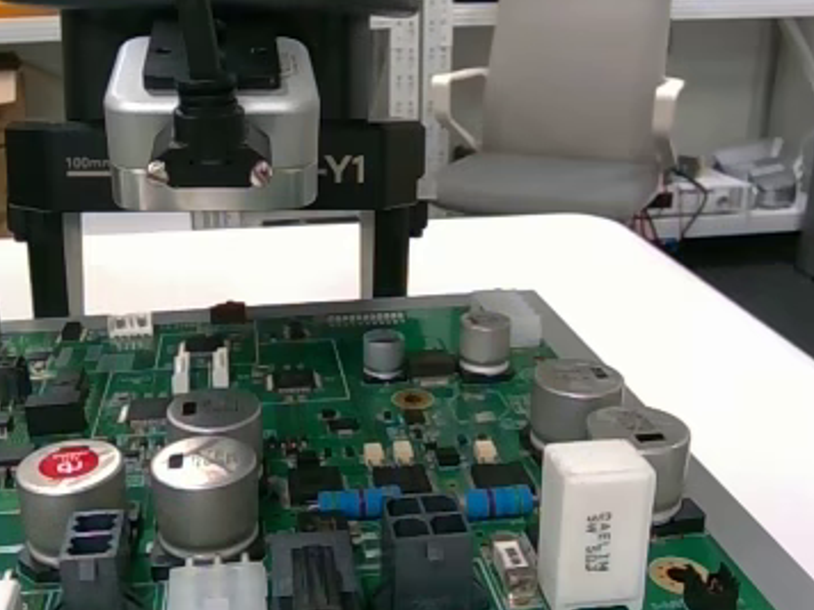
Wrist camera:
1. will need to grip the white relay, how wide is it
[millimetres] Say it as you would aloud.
seventeen millimetres
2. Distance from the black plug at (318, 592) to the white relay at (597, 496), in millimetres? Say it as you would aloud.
forty-three millimetres
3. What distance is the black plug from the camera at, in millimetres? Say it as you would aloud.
one hundred twenty-two millimetres
